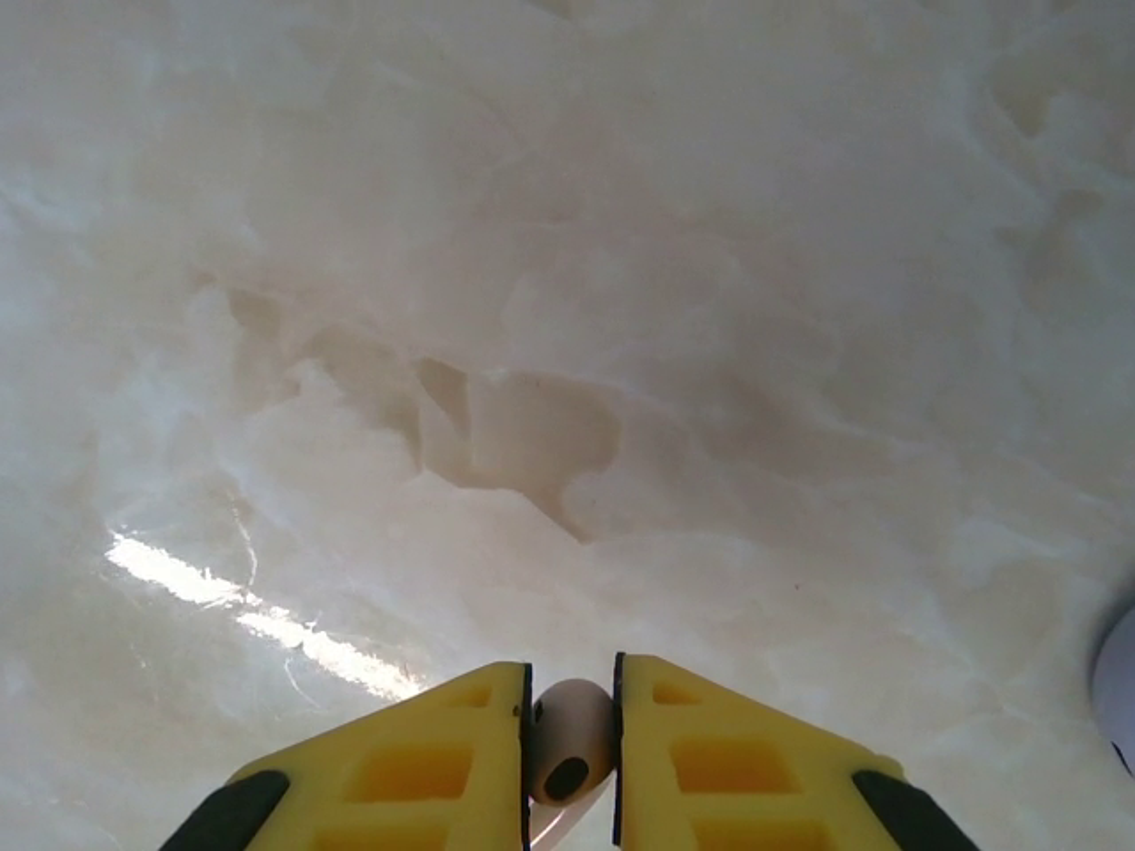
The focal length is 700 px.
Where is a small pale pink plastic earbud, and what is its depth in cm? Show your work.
Location: (573, 713)
Edges: (572, 679), (572, 802)
Size in pixels = 802 - 679 = 123 px
True size ≈ 1.3 cm
Depth = focal length * true size / size in pixels = 700 * 1.3 / 123 = 7.4 cm
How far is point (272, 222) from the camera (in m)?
0.125
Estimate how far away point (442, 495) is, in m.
0.134
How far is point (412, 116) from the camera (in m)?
0.122
